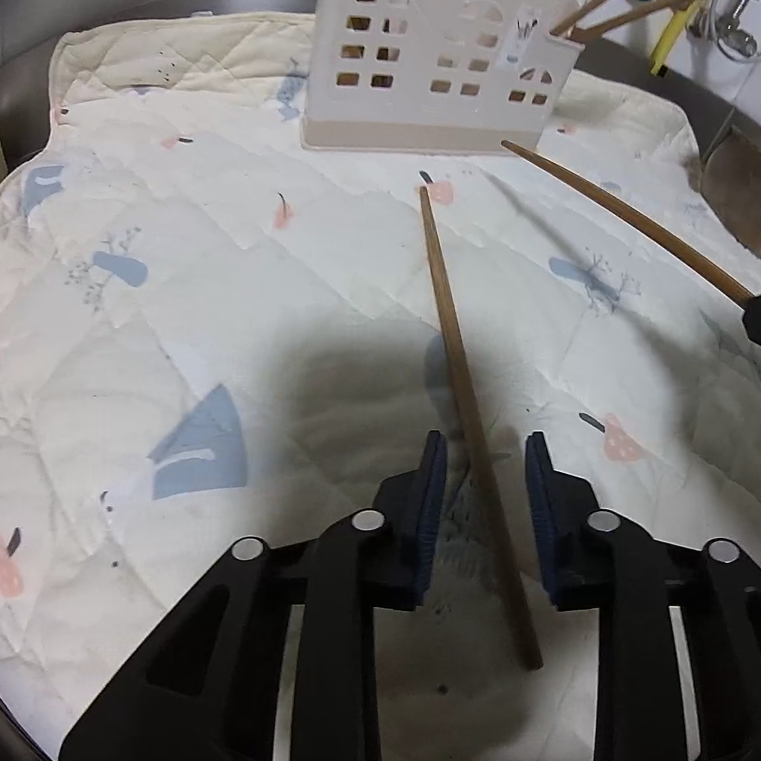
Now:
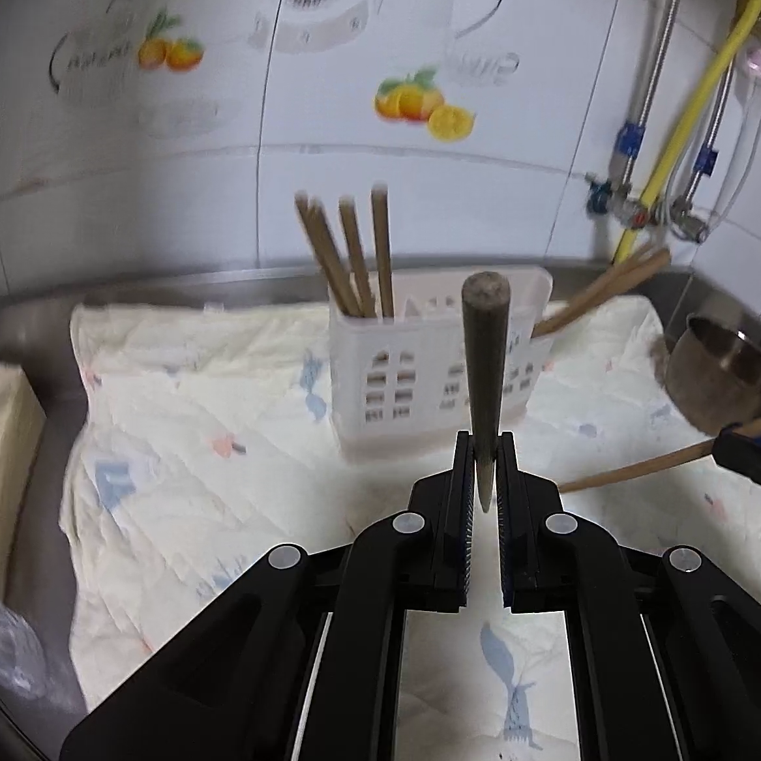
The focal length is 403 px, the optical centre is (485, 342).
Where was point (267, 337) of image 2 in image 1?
[251, 42]
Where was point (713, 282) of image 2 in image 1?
[756, 122]
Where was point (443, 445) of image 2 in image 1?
[427, 147]
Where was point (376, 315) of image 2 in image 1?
out of view
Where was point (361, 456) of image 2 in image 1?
[327, 137]
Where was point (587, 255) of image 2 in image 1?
[623, 42]
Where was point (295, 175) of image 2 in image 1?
out of view
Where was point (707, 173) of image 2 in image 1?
out of view
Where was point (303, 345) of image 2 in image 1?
[289, 54]
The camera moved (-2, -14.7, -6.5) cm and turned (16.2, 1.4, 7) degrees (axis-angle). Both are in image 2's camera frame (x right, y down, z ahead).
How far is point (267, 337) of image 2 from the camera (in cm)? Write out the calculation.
In image 1: (251, 42)
Lens distortion: too large to triangulate
Depth ≈ 33.3 cm
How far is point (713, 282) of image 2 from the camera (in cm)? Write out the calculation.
In image 1: (756, 122)
Lens distortion: too large to triangulate
Depth ≈ 59.8 cm
